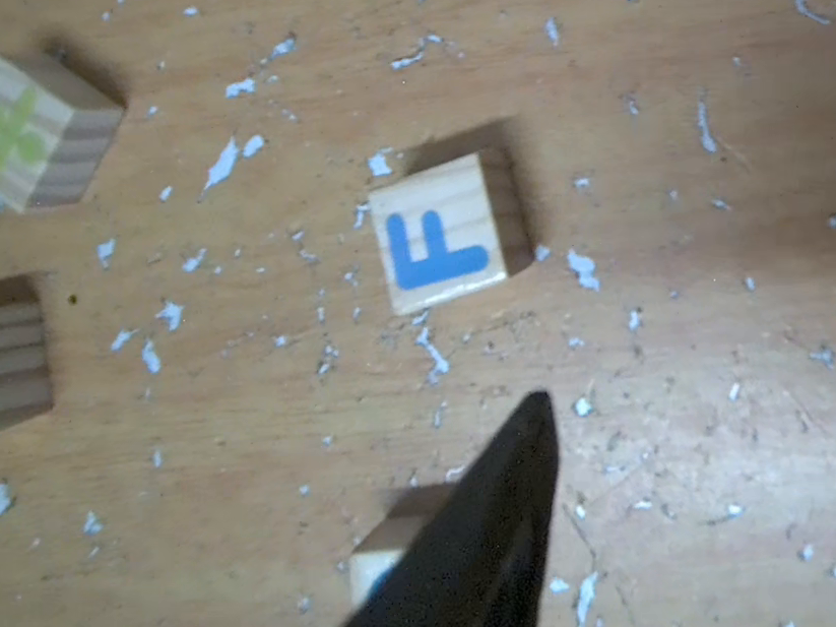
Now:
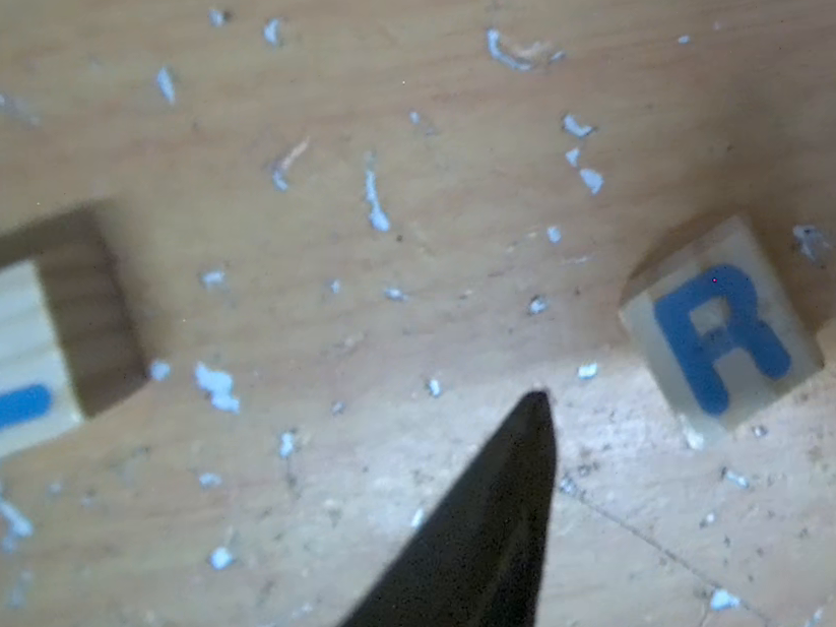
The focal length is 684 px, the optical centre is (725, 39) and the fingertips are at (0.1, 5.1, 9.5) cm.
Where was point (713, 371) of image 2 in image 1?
out of view
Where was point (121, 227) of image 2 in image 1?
[518, 139]
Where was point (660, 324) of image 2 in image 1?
out of view
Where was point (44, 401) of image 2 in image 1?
[482, 259]
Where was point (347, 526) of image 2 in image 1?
[679, 393]
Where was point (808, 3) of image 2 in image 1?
out of view
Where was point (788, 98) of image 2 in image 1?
out of view
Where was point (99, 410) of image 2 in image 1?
[514, 271]
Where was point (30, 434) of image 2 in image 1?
[470, 284]
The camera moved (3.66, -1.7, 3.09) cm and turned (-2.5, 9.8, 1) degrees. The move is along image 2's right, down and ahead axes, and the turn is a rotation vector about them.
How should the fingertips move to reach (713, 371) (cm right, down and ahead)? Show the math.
In image 1: out of view, so can't triangulate
Depth ≈ 12.7 cm
Right of the camera ≈ -0.2 cm
Down from the camera ≈ 5.8 cm
Offset = (right, down, depth) - fingertips = (-0.2, 5.8, 12.7) - (0.1, 5.1, 9.5) = (-0.3, 0.7, 3.2) cm
Between the fingers? no
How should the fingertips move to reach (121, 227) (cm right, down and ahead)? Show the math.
In image 1: (518, 139)
Lens distortion: small
Corrected for the turn = (518, 139) rotated by (2.5, -9.8, -1) degrees = (385, 119)
Disparity in x = 385 - 121 = 264 px
Pixels from centre = 385 - 725 = -340 px
Depth = (focal length × move right - pixels from centre × move ahead) / disparity = (684 × 3.66 - (-340) × 3.09) / 264 = (2503.44 - (-1050.6)) / 264 = 3554.04 / 264 = 13.5 cm
Right of the camera ≈ -12.0 cm
Down from the camera ≈ 3.4 cm
Offset = (right, down, depth) - fingertips = (-12.0, 3.4, 13.5) - (0.1, 5.1, 9.5) = (-12.1, -1.7, 4.0) cm
Between the fingers? no
